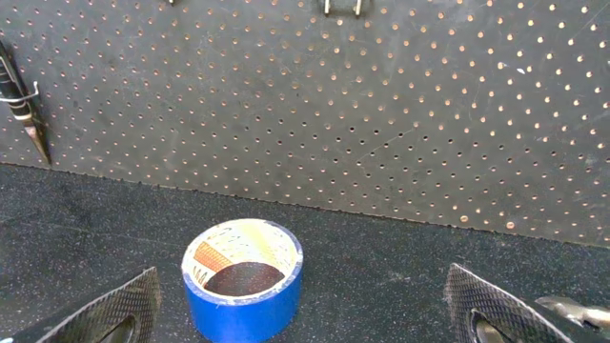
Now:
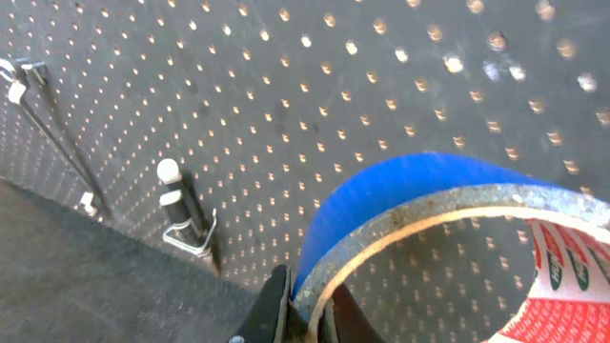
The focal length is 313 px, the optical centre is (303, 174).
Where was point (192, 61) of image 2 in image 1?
out of view
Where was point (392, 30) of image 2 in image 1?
out of view
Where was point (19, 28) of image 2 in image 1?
out of view
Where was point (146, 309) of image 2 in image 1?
out of view
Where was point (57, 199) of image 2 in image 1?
out of view
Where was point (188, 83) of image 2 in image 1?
out of view
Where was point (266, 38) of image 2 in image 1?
out of view
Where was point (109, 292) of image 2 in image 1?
out of view
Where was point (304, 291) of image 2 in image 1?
moved
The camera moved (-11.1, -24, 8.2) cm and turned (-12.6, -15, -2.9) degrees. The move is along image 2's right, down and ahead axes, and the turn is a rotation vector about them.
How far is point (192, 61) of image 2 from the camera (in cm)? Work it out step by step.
Same point in image 1: out of view, so can't triangulate
Depth ≈ 21.9 cm
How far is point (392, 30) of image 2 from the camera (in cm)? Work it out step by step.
Same point in image 1: out of view, so can't triangulate
Depth ≈ 16.0 cm
